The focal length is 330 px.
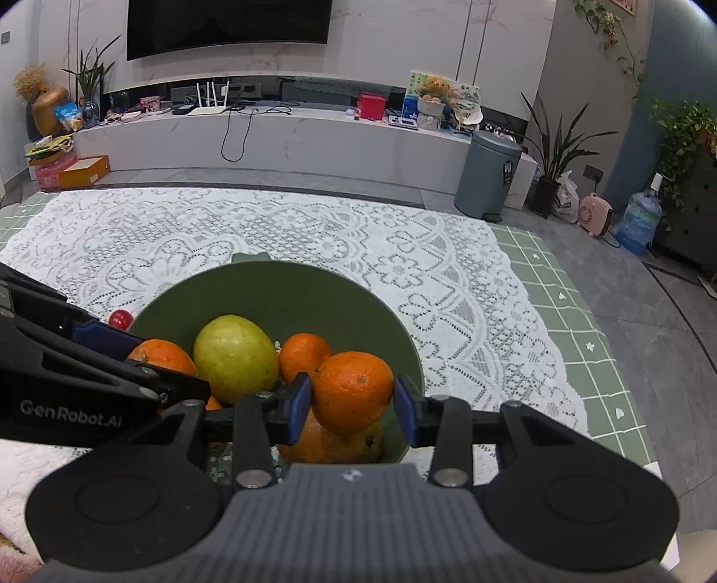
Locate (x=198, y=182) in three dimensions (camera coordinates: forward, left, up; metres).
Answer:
(1.489, 0.777, 0.600)

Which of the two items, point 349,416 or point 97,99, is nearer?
point 349,416

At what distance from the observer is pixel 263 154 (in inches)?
61.77

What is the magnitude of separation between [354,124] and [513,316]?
55.65 inches

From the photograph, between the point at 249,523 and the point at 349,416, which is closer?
the point at 249,523

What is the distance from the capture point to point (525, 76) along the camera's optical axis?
1393 millimetres

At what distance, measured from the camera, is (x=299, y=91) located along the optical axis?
1.607 metres

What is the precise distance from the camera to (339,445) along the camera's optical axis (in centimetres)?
17.9

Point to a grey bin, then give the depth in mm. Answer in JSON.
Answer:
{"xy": [488, 174], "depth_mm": 1366}

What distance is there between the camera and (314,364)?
247mm

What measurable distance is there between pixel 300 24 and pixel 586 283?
1.851 metres

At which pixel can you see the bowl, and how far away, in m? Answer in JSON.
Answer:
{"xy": [278, 283], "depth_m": 0.265}

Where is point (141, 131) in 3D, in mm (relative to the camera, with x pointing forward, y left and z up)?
(1435, 1194, 958)

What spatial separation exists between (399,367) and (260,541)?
0.190 m

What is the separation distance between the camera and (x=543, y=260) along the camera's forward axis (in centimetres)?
49.3

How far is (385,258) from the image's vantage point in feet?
1.410

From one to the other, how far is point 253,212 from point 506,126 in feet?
5.855

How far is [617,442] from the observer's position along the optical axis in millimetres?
248

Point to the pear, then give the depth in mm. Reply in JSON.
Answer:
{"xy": [235, 358], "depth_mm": 221}

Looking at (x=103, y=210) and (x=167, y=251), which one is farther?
(x=103, y=210)
